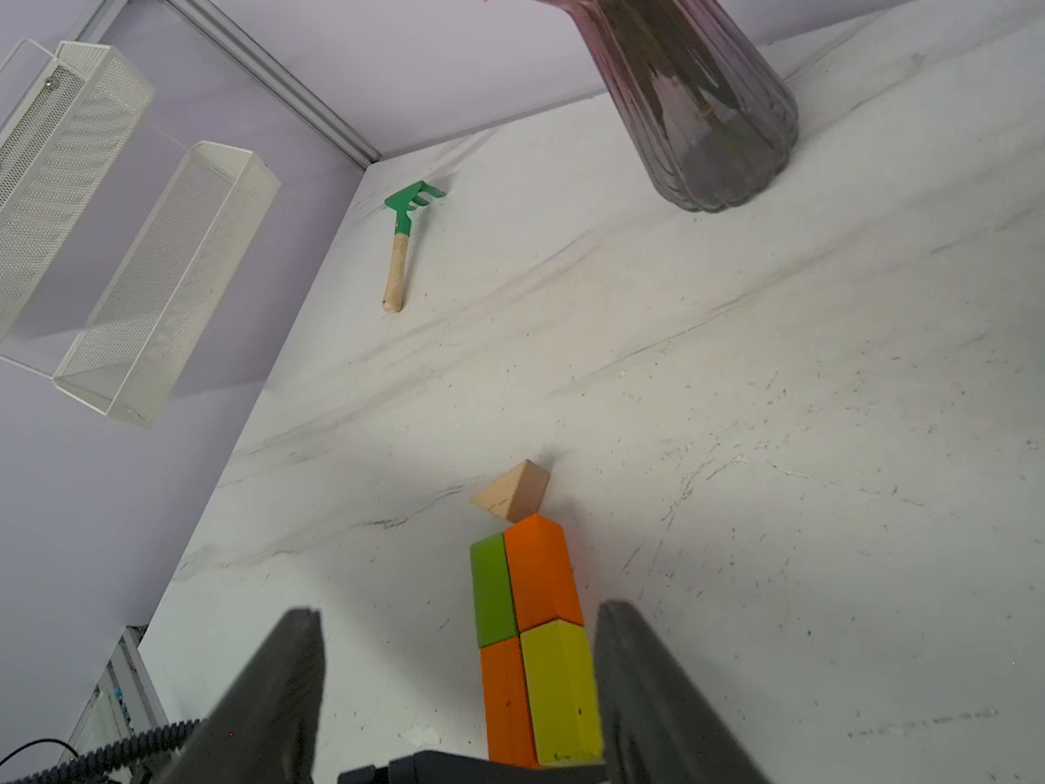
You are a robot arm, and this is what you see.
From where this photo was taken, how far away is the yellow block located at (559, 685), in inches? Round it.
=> About 12 inches.
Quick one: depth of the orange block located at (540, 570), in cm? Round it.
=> About 35 centimeters.
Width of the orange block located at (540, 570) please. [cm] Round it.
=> About 4 centimeters.
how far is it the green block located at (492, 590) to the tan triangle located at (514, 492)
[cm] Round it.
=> About 6 centimeters.
